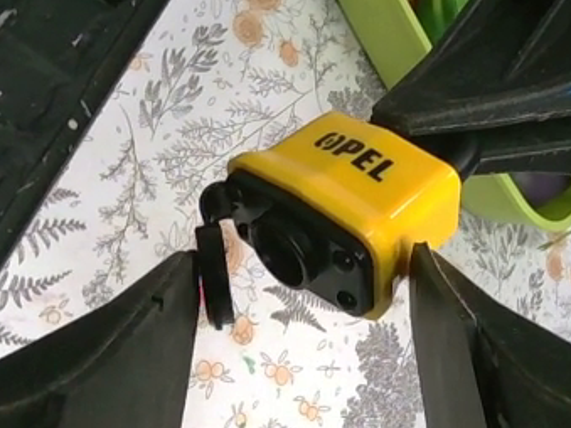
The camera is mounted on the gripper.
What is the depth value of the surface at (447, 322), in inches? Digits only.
4.1

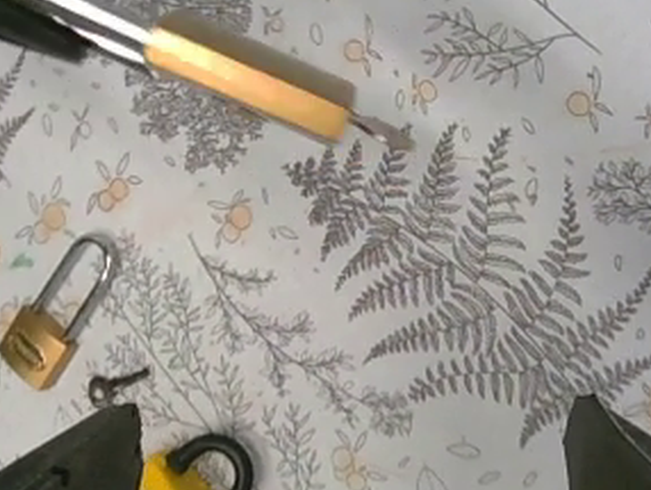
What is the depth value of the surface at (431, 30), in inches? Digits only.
13.2

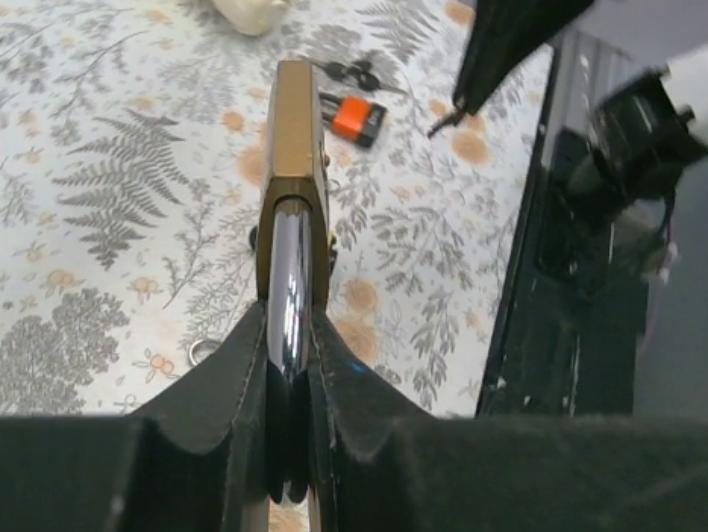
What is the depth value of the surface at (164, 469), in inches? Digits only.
1.6

